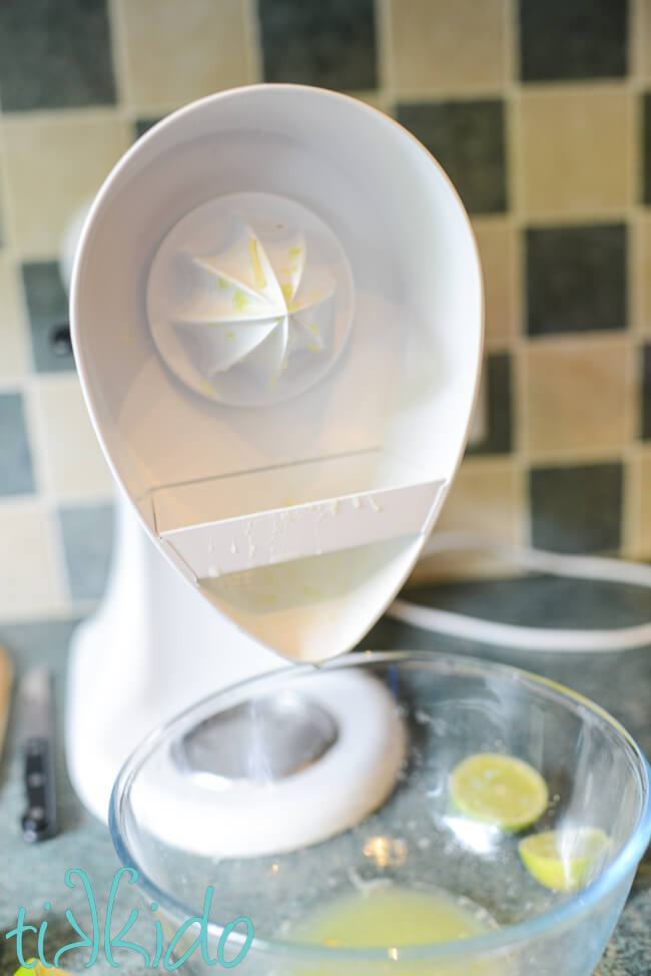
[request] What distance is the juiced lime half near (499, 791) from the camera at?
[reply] Approx. 67.4 centimeters.
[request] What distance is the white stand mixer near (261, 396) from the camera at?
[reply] Approx. 62.2 centimeters.
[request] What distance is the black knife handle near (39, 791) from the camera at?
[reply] Approx. 70.3 centimeters.
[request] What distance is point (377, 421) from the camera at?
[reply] Approx. 64.2 centimeters.
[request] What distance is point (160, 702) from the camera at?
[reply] Approx. 71.3 centimeters.
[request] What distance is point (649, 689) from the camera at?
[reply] Approx. 78.2 centimeters.
